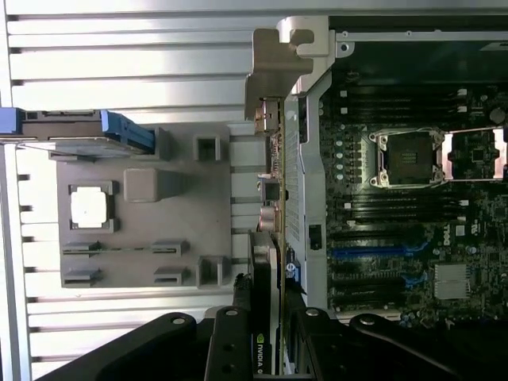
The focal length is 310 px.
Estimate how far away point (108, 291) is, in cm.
40.8
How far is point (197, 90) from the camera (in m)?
0.400
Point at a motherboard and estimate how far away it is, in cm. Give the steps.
Position in the image: (413, 155)
Opposite edges: (413, 86), (413, 326)
Apparent size = 326 − 86 = 240 px
Physical size ≈ 30.7 cm
Distance = focal length × physical size ÷ apparent size = 310 × 30.7 ÷ 240 = 39.7 cm
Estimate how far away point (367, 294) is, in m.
0.399
